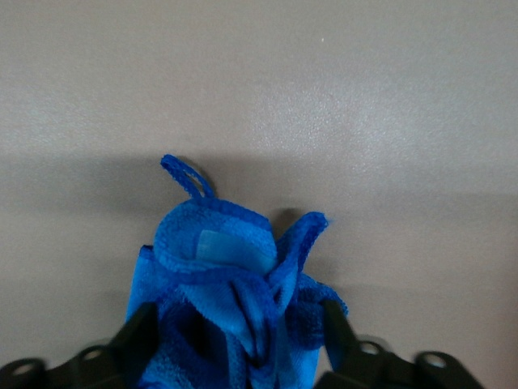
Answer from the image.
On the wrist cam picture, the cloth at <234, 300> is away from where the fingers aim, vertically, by three centimetres up.
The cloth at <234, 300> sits twelve centimetres from the camera.
